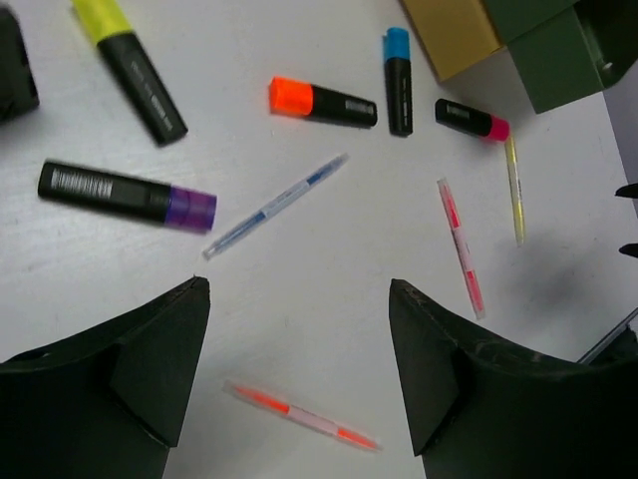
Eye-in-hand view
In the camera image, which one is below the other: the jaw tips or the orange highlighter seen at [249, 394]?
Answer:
The orange highlighter seen at [249, 394].
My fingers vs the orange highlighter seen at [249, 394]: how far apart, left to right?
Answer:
Left: 4.0 centimeters.
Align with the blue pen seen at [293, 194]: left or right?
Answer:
Left.
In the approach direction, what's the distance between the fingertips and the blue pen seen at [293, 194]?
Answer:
15.0 centimeters.
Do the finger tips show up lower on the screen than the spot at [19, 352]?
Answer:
No.
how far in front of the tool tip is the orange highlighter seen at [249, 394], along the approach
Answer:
1.4 centimeters.
